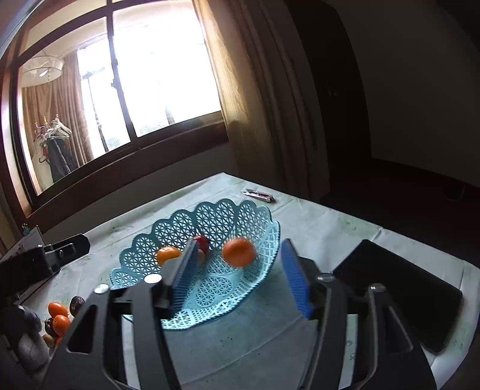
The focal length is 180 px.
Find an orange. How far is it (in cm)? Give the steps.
Location: (237, 251)
Edge pixels: (225, 261), (252, 243)
Span in the image = √((252 − 225)² + (261 − 243)²) = 32 px
Actual span ≈ 3.5 cm
Depth = focal length × actual span ÷ span in the image = 180 × 3.5 ÷ 32 = 19.7 cm
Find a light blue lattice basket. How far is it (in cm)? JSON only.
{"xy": [219, 286], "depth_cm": 20.0}
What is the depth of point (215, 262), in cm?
23.9
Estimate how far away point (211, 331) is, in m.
0.148
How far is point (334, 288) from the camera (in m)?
0.064
